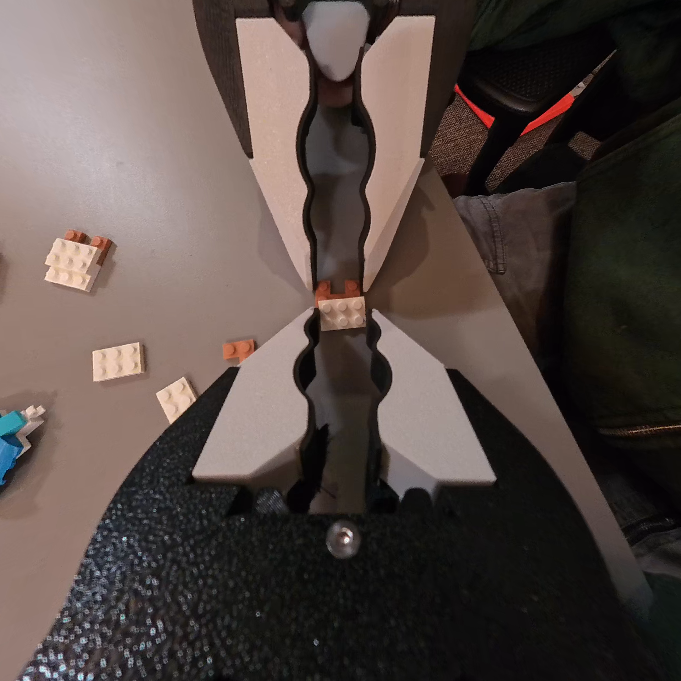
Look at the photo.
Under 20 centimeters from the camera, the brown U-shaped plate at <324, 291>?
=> yes
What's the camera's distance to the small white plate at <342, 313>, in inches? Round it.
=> 6
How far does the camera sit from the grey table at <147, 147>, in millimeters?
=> 178
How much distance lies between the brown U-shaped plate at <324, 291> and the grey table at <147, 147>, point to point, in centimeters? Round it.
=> 15
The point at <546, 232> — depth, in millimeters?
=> 254
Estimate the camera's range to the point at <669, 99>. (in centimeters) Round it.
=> 18
